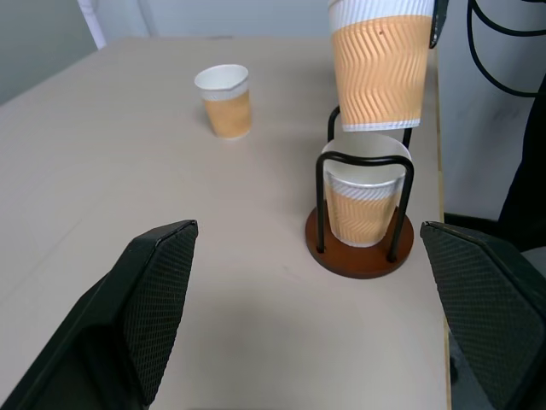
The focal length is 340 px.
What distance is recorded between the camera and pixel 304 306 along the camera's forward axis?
28.4 centimetres

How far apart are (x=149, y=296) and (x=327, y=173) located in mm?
202

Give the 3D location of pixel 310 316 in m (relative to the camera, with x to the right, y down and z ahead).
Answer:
(0.030, 0.091, 0.277)

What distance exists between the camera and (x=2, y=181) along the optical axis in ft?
1.523

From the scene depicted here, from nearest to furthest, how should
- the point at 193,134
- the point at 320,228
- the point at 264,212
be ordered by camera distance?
the point at 320,228
the point at 264,212
the point at 193,134

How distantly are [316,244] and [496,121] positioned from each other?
0.782 metres

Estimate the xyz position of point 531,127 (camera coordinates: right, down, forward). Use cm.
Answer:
(50.6, -15.5, 65.7)

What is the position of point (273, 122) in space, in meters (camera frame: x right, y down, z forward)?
(-0.001, -0.121, 0.489)

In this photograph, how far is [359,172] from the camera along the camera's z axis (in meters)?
0.245

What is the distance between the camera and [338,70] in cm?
21.8

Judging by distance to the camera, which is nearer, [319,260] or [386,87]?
[386,87]

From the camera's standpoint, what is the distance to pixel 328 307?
28.1cm

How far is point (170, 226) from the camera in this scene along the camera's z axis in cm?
9.4

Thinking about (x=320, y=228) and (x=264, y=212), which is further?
(x=264, y=212)

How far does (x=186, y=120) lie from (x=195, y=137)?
0.186 feet

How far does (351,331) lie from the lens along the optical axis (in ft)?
0.866

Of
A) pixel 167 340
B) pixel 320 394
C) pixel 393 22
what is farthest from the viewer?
pixel 320 394

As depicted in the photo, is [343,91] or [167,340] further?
[343,91]

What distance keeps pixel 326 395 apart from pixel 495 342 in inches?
7.62

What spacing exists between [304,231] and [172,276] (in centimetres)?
25.3

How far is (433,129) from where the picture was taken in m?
0.435

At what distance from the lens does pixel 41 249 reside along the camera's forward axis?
365mm

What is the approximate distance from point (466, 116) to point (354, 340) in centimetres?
80.1
